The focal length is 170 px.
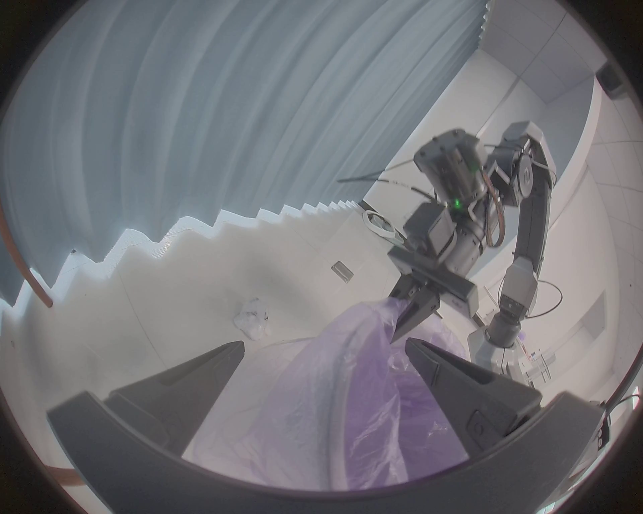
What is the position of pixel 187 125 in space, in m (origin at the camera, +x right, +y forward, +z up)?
(-0.337, 0.301, 0.333)

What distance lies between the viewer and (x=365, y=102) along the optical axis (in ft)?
2.160

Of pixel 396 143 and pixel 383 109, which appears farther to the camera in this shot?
pixel 396 143

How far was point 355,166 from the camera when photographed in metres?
1.174

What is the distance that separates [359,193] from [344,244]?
0.900 metres

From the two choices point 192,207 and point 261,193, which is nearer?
point 192,207

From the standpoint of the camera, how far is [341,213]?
4.937 feet

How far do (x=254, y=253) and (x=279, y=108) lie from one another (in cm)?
53.8

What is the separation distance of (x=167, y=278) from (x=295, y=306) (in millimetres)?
437

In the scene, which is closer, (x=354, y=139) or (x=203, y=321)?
(x=203, y=321)

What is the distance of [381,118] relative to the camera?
0.881 meters

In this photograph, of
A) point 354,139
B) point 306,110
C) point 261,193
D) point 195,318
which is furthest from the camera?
point 354,139

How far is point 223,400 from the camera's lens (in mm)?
303

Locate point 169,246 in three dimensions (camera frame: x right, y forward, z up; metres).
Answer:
(-0.508, 0.467, 0.036)

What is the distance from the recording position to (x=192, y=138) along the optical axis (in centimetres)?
33.4

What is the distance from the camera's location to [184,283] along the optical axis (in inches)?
16.83

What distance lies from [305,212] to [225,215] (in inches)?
23.16

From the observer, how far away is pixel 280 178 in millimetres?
736

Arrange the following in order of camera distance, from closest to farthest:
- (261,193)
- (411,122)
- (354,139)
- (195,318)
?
(195,318) < (261,193) < (354,139) < (411,122)

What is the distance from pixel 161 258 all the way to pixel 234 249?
26.7cm

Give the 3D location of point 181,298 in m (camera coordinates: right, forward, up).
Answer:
(-0.388, 0.396, -0.115)

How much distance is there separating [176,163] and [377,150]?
4.425 ft

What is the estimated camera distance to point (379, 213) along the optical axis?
1.970 metres
